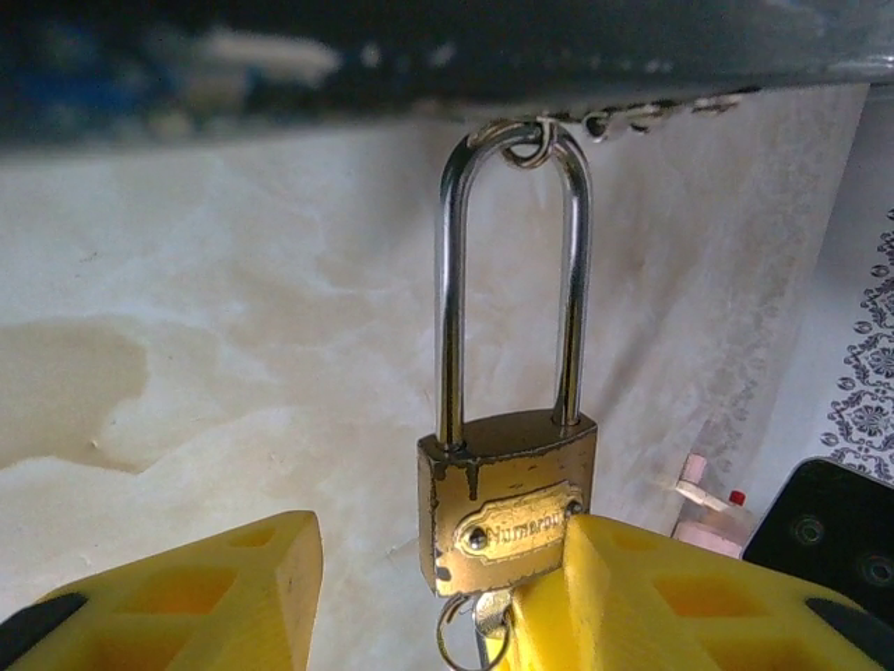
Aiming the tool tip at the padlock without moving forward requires 11mm right and 9mm up.
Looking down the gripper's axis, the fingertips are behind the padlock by 5mm.
